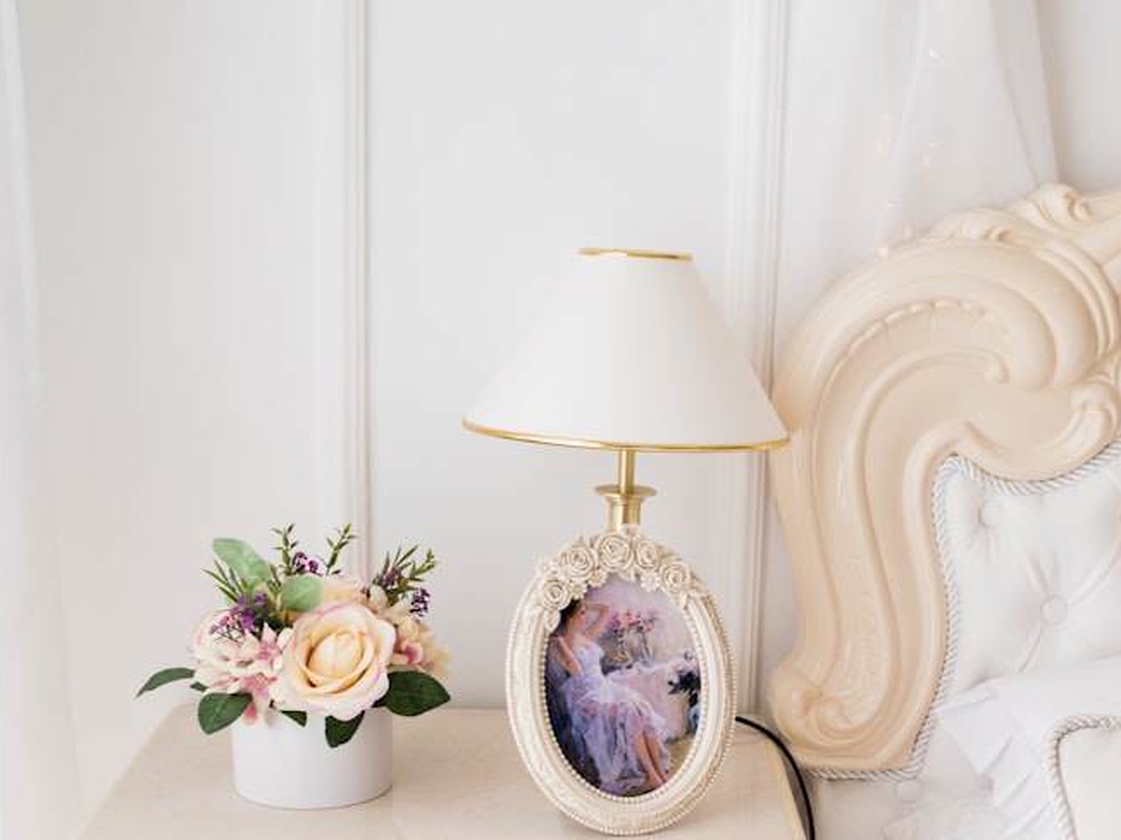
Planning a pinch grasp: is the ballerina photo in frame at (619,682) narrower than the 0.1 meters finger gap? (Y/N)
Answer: N
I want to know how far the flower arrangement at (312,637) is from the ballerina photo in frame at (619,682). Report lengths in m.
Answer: approximately 0.21 meters
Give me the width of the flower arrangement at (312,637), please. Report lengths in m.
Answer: approximately 0.20 meters
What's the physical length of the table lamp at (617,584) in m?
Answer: approximately 0.40 meters
